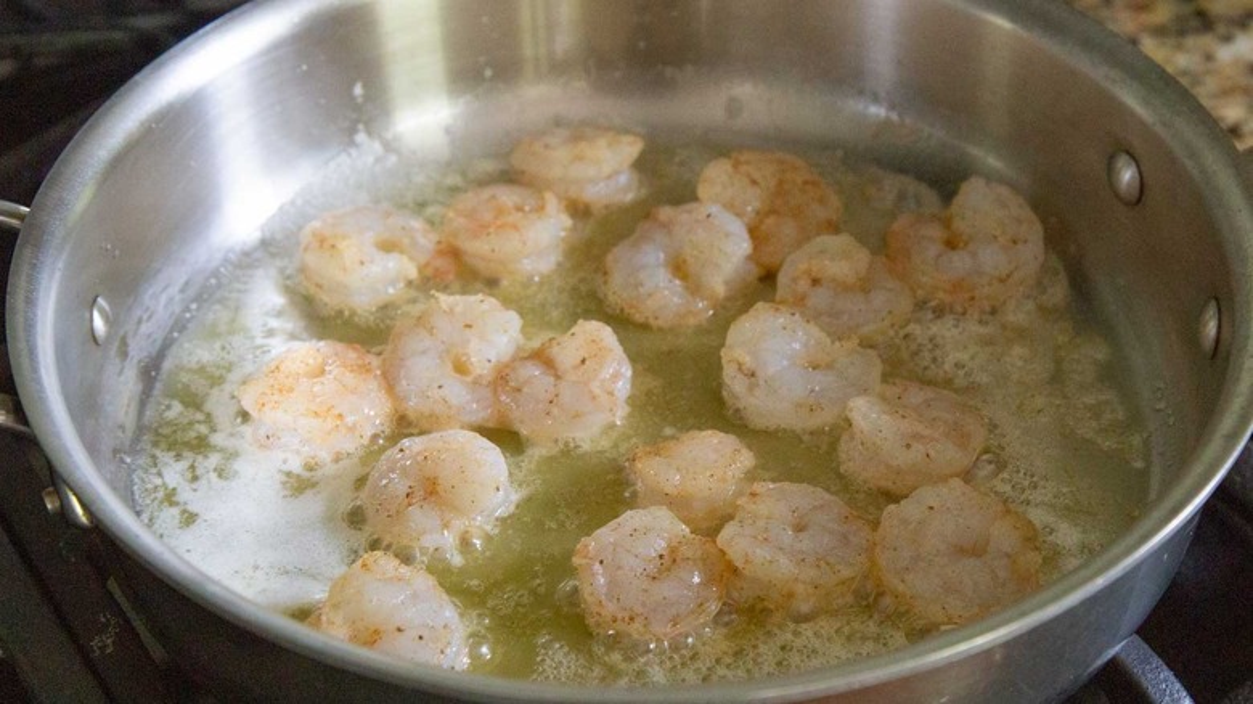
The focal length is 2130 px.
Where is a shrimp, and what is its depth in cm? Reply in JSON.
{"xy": [955, 553], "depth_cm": 49.7}
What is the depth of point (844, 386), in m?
0.554
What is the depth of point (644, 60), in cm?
65.7
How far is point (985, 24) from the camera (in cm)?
60.8
